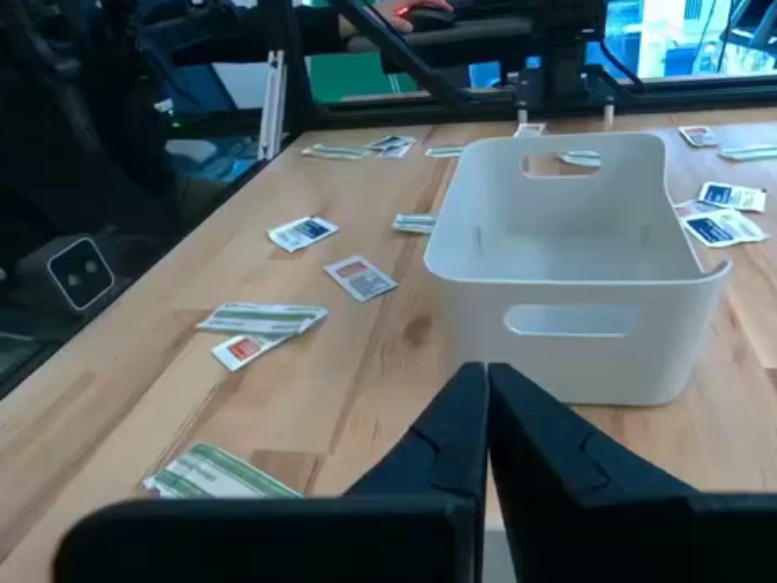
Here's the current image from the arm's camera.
The small white packet @ x=305, y=232 — how far ahead of the fingertips along the approach axis?
A) 14 inches B) 9 inches
Answer:
A) 14 inches
The white bin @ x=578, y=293 — how far ahead of the fingertips along the approach axis?
A) 2 inches B) 5 inches
Answer:
B) 5 inches
Check: the white bin lies to the left of the end effector?
A) No B) Yes
Answer:
A) No
Identify whether the small white packet @ x=305, y=232 is left or right of the gripper in the image.
A) right B) left
Answer:
B) left
